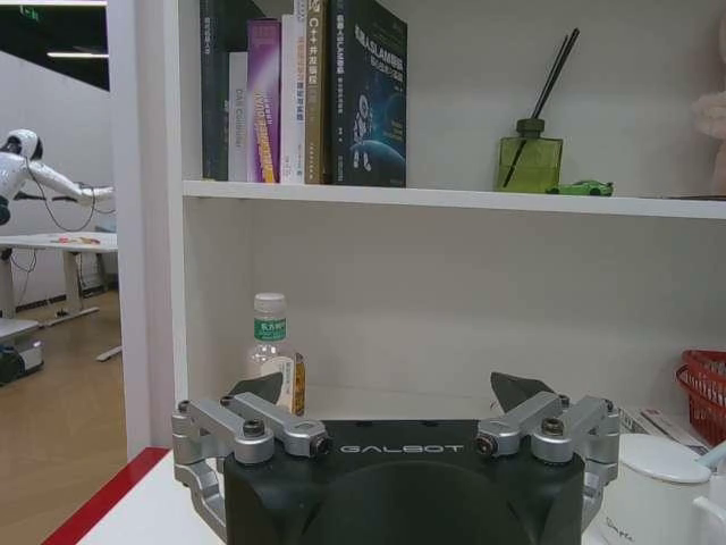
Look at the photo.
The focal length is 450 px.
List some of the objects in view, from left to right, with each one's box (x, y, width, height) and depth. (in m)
- book: [200, 0, 62, 181], 0.558 m
- book: [228, 52, 19, 130], 0.585 m
- book: [247, 19, 34, 165], 0.553 m
- clear plastic bottle: [247, 293, 58, 121], 0.574 m
- book: [280, 15, 24, 169], 0.554 m
- book: [305, 0, 24, 184], 0.546 m
- book: [329, 0, 78, 187], 0.592 m
- green glass reed diffuser: [495, 28, 85, 165], 0.669 m
- green toy car: [547, 181, 67, 15], 0.547 m
- white mug: [596, 435, 130, 110], 0.403 m

